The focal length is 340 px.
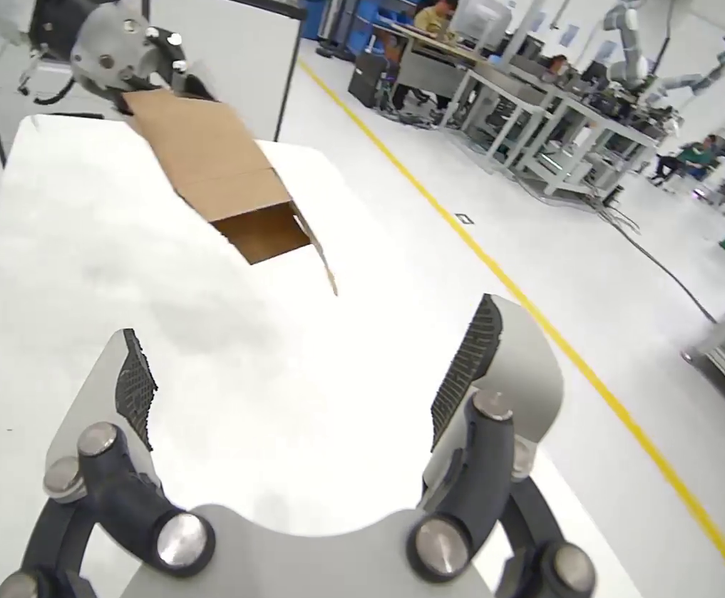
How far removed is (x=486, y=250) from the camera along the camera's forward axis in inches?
95.40

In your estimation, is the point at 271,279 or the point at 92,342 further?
the point at 271,279

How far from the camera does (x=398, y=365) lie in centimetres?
45.7

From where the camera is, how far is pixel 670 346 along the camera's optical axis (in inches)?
97.64

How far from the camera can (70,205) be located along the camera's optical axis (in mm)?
418

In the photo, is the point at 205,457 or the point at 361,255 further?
the point at 361,255

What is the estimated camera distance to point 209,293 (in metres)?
0.417

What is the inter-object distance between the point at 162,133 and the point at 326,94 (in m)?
4.135

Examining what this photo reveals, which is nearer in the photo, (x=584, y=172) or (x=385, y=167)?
(x=385, y=167)

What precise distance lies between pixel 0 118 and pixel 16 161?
462mm

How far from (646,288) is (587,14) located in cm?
385.6

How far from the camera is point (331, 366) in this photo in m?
0.416

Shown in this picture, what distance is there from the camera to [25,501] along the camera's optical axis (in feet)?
0.691

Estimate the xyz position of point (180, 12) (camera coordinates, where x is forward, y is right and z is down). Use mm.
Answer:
(713, -404, -643)

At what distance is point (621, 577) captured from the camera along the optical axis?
36.9cm

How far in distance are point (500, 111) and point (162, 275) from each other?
5175 millimetres

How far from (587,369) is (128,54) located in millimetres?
2187

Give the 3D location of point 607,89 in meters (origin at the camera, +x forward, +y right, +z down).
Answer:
(3.516, 2.369, -2.029)

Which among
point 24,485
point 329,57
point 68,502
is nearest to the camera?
point 68,502

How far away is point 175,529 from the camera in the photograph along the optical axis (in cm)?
5.4

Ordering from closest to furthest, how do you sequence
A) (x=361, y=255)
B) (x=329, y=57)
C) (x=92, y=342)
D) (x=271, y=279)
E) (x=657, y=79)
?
(x=92, y=342)
(x=271, y=279)
(x=361, y=255)
(x=657, y=79)
(x=329, y=57)

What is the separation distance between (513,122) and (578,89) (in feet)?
3.267

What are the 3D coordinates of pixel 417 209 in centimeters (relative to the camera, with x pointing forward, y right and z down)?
(250.6, 35.8, -61.3)
